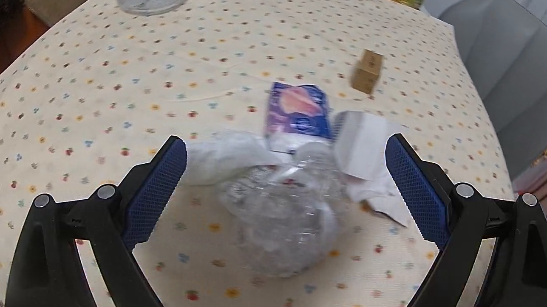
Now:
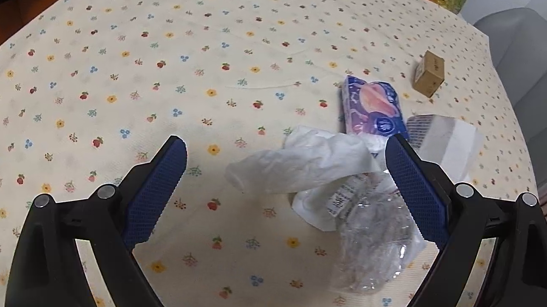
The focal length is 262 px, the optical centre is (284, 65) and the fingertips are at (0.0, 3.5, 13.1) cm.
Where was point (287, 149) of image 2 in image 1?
[193, 145]
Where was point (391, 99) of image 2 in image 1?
[317, 99]
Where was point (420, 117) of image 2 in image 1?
[341, 114]
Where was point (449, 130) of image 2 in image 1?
[358, 124]
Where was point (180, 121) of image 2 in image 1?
[130, 131]
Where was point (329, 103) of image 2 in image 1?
[257, 108]
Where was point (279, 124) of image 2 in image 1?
[209, 129]
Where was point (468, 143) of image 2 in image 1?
[379, 135]
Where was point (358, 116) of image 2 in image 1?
[275, 117]
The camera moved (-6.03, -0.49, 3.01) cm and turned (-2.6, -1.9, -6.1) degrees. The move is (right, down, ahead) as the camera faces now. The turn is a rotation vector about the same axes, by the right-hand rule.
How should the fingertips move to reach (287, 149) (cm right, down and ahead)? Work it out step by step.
Same point in image 1: (193, 145)
Lens distortion: too large to triangulate
Estimated depth: about 12.8 cm
Right of the camera: about 0.1 cm
Down from the camera: about 4.3 cm
From the fingertips = (right, down, depth) - fingertips = (0.1, 4.3, 12.8) - (0.0, 3.5, 13.1) = (0.1, 0.8, -0.3) cm
Between the fingers? yes
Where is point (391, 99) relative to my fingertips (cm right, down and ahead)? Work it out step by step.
Same point in image 1: (317, 99)
Lens distortion: too large to triangulate
Estimated depth: about 22.1 cm
Right of the camera: about 9.6 cm
Down from the camera: about 3.0 cm
From the fingertips = (right, down, depth) - fingertips = (9.6, 3.0, 22.1) - (0.0, 3.5, 13.1) = (9.6, -0.5, 9.0) cm
Between the fingers? no
